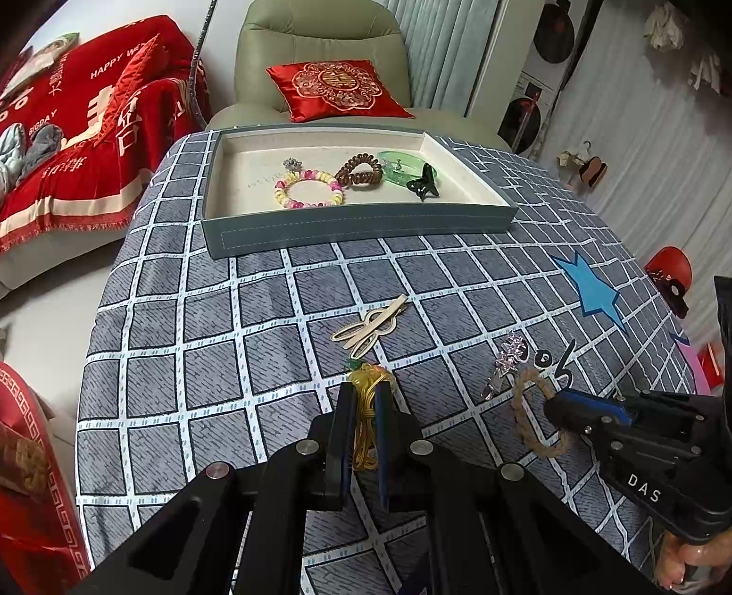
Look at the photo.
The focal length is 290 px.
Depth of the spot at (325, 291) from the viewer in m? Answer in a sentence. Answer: I'd say 0.188 m.
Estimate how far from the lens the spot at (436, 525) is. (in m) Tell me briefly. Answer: Looks like 0.048 m.
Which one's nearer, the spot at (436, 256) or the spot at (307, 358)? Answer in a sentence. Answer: The spot at (307, 358) is in front.
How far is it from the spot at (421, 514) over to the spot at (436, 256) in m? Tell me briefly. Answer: Roughly 0.187 m.
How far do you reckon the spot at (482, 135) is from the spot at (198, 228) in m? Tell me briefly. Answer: 1.006 m or so.
